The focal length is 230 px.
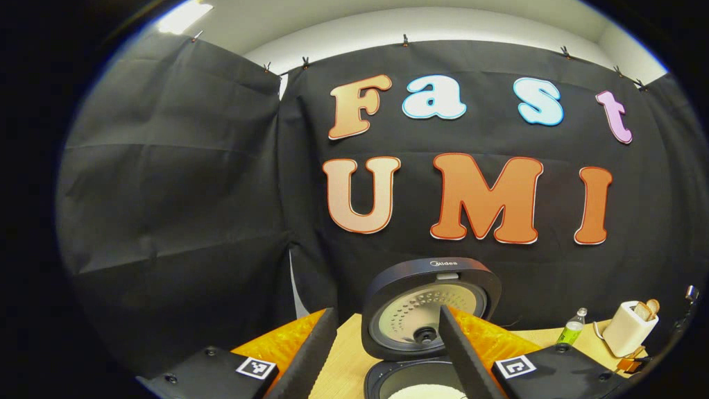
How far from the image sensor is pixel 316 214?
102.3cm

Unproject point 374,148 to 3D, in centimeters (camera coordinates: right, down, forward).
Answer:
(7.1, -21.4, 78.9)

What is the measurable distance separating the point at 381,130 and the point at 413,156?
175mm

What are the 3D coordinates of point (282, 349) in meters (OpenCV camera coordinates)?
(-0.040, 0.083, 0.083)

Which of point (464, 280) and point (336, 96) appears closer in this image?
point (464, 280)

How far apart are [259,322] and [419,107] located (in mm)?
1219

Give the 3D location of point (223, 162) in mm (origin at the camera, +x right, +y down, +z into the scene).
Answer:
(-522, -171, 755)

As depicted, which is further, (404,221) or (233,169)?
(233,169)

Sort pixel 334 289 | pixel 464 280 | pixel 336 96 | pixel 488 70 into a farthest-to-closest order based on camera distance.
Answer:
1. pixel 334 289
2. pixel 336 96
3. pixel 488 70
4. pixel 464 280

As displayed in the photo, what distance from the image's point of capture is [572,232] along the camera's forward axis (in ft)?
1.474

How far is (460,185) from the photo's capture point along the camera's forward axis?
0.634m

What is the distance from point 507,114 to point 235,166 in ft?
3.411

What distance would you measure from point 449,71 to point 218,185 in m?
1.009

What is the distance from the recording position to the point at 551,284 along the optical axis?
0.472m

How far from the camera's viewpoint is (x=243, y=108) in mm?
839

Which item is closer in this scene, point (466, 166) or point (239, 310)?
point (466, 166)

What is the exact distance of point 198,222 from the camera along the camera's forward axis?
0.640 metres

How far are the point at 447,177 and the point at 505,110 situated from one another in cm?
35.9

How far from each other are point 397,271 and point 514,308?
64.5 cm

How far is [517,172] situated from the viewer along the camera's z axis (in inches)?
21.61

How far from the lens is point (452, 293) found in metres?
0.280

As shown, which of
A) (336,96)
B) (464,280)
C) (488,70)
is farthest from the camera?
(336,96)

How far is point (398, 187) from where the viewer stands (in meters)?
0.741
